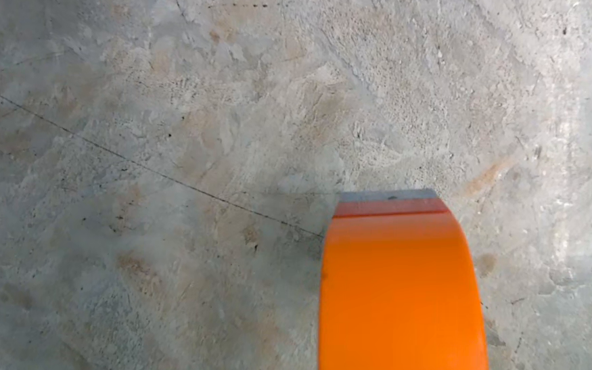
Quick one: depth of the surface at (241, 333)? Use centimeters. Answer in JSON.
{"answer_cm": 25.6}

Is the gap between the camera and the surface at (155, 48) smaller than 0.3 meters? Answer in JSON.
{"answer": true}

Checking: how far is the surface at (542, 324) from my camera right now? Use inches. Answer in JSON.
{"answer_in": 8.7}

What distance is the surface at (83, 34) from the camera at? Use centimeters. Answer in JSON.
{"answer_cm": 24.6}

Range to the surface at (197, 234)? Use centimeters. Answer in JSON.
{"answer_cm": 25.2}

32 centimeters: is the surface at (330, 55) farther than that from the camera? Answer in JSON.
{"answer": false}

